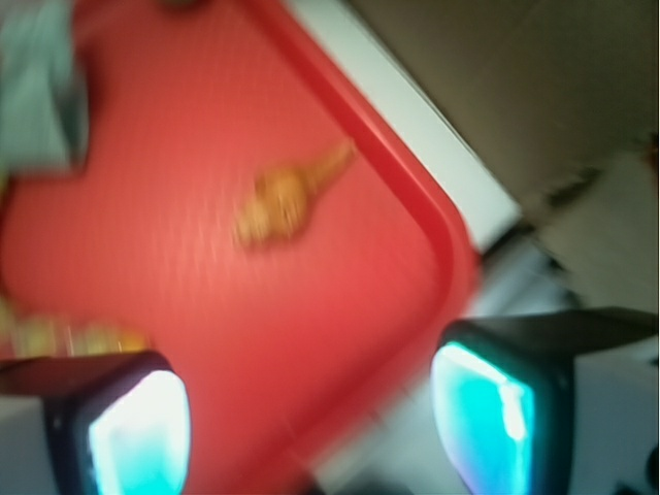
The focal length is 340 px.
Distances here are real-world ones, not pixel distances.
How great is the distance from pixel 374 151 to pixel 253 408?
6.46 inches

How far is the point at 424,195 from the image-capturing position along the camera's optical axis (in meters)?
0.19

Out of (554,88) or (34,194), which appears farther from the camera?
(34,194)

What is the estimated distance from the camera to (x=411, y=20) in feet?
0.63

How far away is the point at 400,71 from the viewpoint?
220 millimetres

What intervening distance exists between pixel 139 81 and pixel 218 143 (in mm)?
65

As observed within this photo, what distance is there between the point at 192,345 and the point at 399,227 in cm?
13.9

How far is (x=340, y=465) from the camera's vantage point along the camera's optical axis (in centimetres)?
19.0

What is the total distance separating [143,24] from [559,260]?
0.31 m

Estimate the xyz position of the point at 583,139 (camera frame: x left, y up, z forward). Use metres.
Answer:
(-0.131, 0.055, 0.154)

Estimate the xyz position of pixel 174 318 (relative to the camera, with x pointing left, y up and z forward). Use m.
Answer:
(0.079, -0.037, 0.191)

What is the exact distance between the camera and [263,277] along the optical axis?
19.7cm

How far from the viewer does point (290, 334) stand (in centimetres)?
19.5

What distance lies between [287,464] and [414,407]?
0.08 metres

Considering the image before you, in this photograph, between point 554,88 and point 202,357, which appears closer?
point 554,88

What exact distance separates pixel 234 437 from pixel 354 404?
7.0 centimetres

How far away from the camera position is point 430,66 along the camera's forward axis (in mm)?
205

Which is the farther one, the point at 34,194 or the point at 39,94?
the point at 34,194

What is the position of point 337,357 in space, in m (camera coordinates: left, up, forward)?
(-0.014, -0.060, 0.195)

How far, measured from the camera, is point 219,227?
199mm

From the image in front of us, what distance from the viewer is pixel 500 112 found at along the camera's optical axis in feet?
0.61
